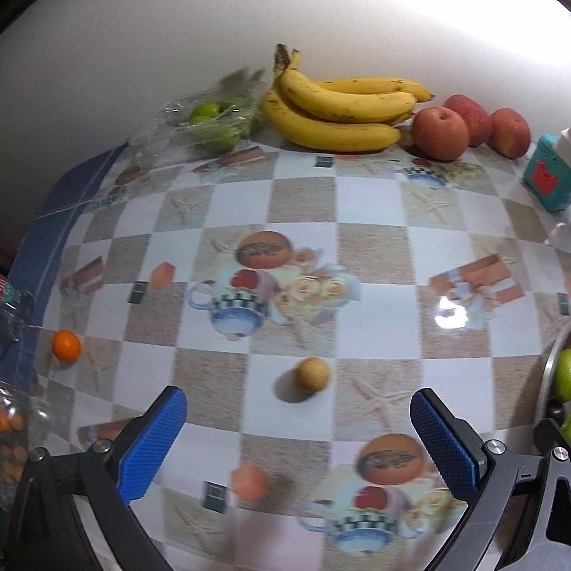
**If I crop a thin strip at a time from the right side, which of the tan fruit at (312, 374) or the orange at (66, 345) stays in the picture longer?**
the orange

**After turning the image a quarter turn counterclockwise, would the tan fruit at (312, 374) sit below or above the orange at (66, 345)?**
above

